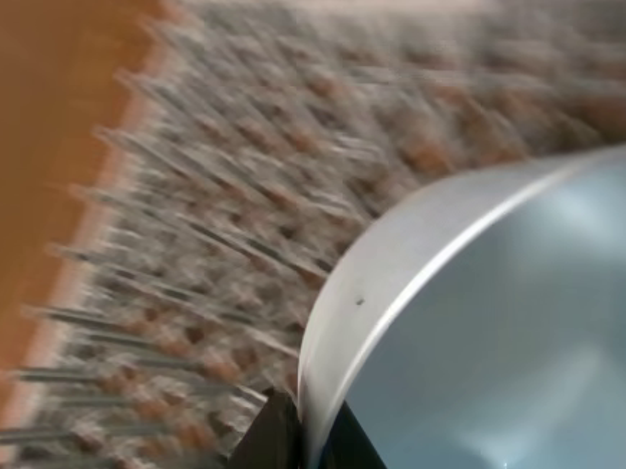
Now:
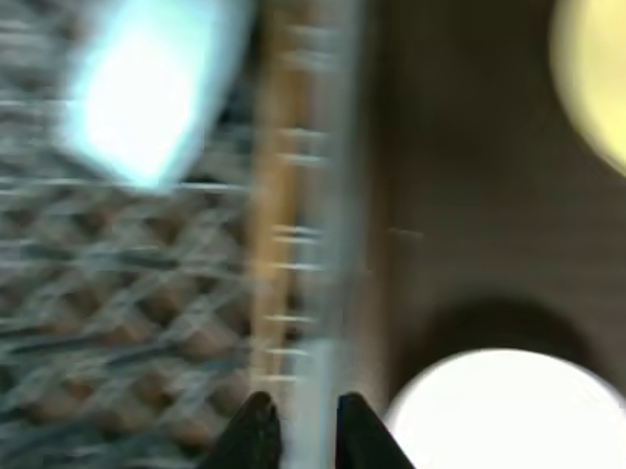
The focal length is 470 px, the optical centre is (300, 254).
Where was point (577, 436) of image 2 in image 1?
out of view
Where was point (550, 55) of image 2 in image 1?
out of view
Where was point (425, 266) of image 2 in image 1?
out of view
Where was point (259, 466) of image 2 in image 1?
on the gripper
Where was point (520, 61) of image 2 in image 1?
out of view
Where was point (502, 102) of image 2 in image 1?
out of view
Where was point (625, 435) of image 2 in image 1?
out of view
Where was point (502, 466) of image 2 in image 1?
out of view
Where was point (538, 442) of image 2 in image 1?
out of view
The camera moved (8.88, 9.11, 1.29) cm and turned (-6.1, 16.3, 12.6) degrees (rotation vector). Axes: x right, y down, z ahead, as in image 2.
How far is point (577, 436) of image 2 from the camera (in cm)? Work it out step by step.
Match in image 1: out of view, so can't triangulate
Estimated depth: about 25.1 cm
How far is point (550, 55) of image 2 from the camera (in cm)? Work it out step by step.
Match in image 1: out of view, so can't triangulate
Estimated depth: about 28.2 cm
